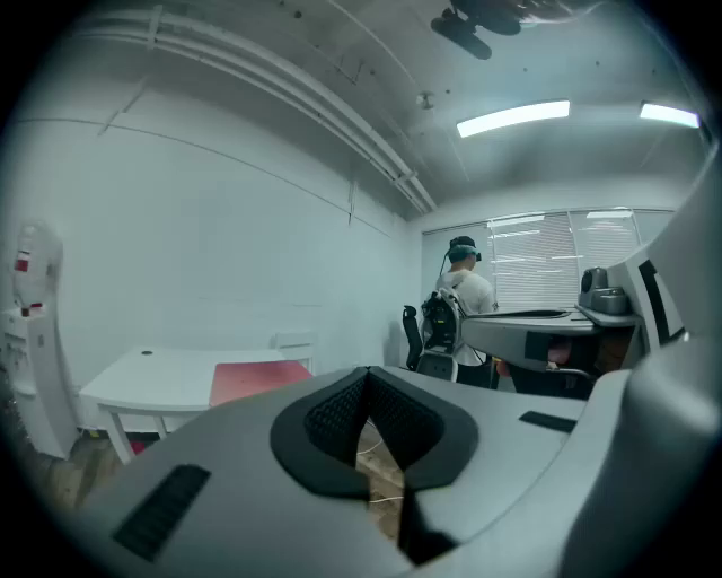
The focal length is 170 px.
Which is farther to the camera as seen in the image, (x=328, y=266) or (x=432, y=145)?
(x=432, y=145)

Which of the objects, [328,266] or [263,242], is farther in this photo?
[328,266]

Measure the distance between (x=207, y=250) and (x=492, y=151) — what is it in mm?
3269

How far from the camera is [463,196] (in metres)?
2.163

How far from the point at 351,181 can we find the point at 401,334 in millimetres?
2303

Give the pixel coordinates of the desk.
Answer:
(170,379)

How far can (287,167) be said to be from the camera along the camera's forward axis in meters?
1.226

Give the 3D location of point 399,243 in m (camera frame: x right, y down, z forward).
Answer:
(0.587, -0.687, 2.590)

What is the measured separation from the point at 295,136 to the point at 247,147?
0.514 metres

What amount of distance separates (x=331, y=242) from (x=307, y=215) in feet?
1.122

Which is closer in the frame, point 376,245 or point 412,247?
point 376,245

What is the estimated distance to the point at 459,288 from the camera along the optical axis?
917 millimetres

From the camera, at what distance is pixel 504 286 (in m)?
1.732

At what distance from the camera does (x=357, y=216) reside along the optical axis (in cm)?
188.1

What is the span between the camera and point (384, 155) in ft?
4.982

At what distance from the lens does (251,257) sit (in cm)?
108.0

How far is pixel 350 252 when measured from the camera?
180.5 centimetres

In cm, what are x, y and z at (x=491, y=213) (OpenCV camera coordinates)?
(175.3, -99.6, 189.0)
